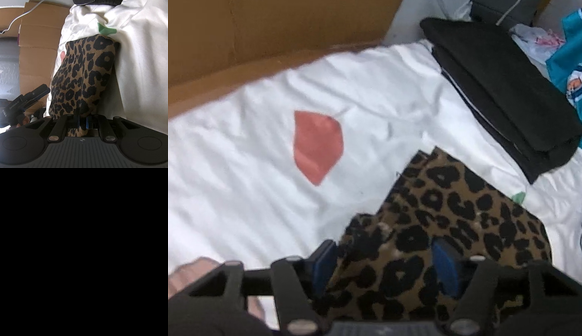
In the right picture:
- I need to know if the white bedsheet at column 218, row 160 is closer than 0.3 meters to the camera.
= Yes.
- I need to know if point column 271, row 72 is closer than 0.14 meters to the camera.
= No.
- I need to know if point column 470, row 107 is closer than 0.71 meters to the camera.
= Yes.
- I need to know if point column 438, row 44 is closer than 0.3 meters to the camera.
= No.
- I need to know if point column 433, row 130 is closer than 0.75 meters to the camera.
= Yes.
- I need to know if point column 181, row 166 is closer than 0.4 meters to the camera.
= Yes.
